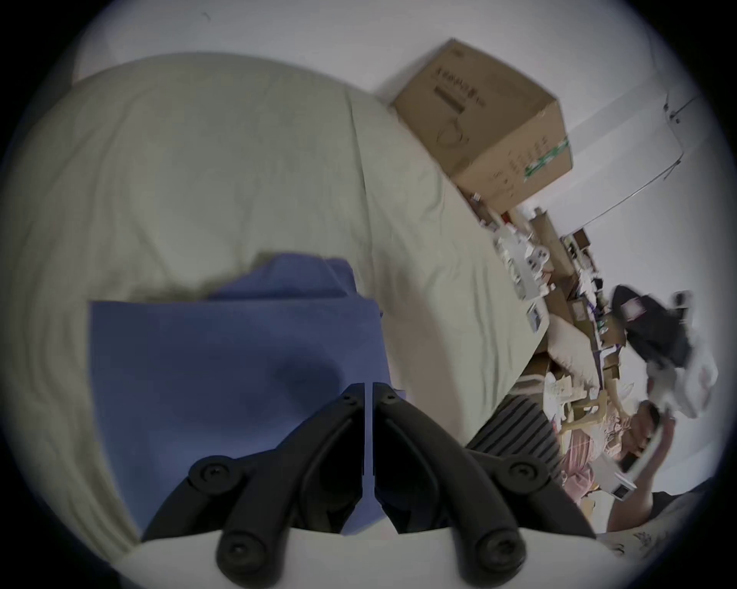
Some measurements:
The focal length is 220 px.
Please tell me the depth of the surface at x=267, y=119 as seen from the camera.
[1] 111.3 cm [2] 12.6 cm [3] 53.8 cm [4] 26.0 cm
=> 4
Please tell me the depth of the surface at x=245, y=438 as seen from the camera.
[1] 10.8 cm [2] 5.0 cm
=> 1
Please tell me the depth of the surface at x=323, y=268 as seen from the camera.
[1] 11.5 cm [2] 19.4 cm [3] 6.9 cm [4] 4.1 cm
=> 2
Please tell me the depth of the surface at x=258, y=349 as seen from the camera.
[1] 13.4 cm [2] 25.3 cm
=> 1
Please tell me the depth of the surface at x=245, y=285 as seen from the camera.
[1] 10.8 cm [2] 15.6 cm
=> 2
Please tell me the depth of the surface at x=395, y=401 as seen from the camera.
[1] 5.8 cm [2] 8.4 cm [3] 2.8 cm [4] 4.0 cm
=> 2
